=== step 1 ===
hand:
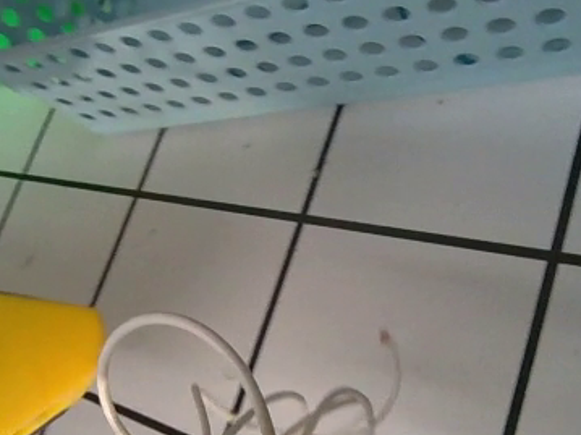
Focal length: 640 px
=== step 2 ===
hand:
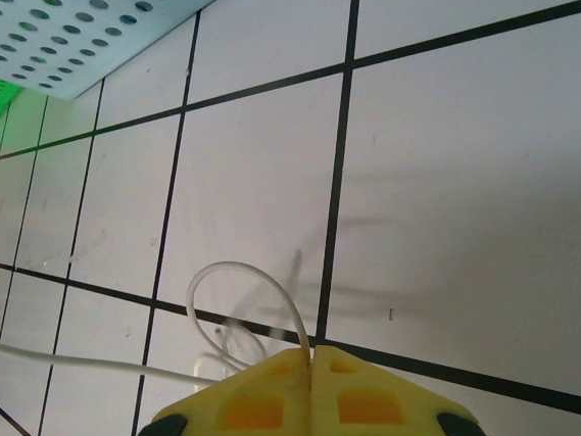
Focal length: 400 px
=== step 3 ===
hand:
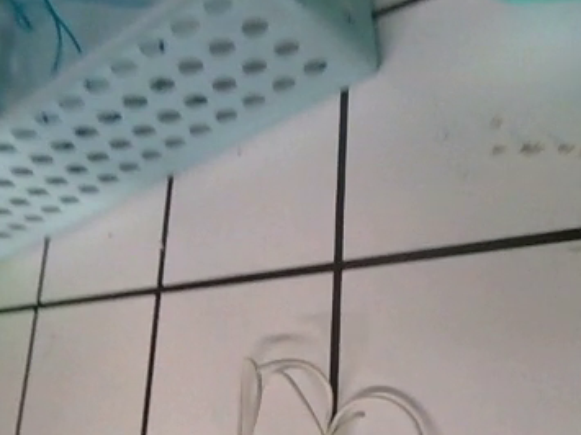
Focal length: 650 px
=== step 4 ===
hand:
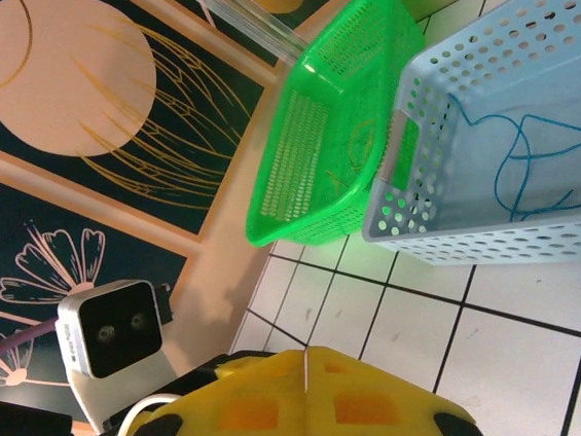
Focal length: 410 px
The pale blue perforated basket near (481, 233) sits 267 mm from the camera.
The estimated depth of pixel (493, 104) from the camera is 406 mm.
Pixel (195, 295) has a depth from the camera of 731 mm.
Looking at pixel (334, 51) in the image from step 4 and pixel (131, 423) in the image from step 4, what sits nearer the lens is pixel (131, 423) in the image from step 4.
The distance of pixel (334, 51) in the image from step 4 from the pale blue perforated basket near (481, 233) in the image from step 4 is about 494 mm.
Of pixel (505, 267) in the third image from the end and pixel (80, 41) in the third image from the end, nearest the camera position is pixel (505, 267) in the third image from the end.
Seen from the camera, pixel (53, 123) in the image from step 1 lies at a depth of 383 mm.
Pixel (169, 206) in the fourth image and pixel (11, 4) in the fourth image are 371 mm apart.
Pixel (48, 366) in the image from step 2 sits 257 mm from the camera.
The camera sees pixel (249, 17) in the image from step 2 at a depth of 190 mm.
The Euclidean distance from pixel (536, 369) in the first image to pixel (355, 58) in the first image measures 126 mm.
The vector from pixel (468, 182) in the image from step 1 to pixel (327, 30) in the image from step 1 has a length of 75 mm.
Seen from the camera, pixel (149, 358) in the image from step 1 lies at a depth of 277 mm.
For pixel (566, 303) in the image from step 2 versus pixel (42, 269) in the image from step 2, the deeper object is pixel (42, 269) in the image from step 2.
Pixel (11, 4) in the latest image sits 598 mm from the camera.
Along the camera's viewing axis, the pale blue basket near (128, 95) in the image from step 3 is 241 mm out.
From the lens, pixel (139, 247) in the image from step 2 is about 215 mm away.
